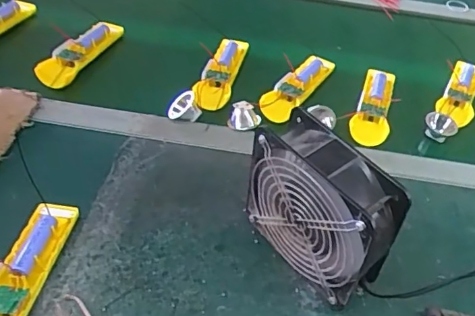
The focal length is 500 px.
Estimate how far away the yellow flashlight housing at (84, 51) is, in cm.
75.6
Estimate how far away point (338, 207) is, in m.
0.460
